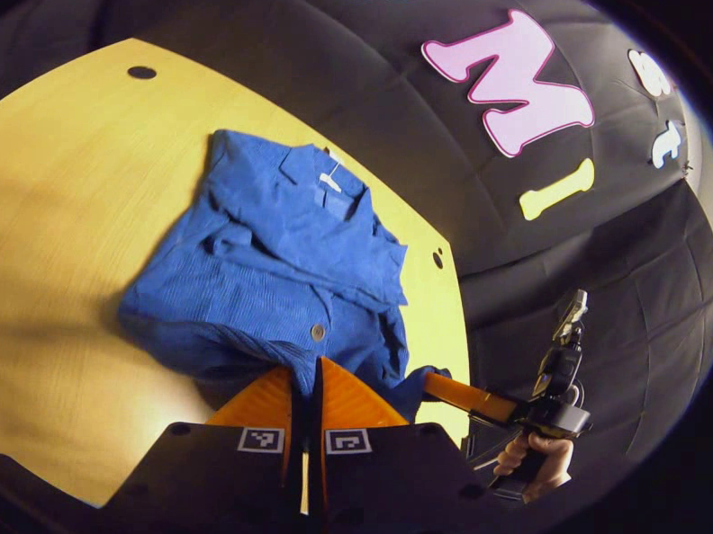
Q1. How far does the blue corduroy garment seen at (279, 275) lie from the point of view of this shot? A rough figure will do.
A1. 32 centimetres

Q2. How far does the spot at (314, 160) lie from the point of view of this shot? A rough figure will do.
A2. 51 centimetres

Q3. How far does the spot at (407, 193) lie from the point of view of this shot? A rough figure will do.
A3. 80 centimetres

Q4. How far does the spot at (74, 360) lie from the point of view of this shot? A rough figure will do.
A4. 13 centimetres

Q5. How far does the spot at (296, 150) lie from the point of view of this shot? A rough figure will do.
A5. 47 centimetres

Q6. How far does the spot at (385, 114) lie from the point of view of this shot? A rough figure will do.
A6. 59 centimetres

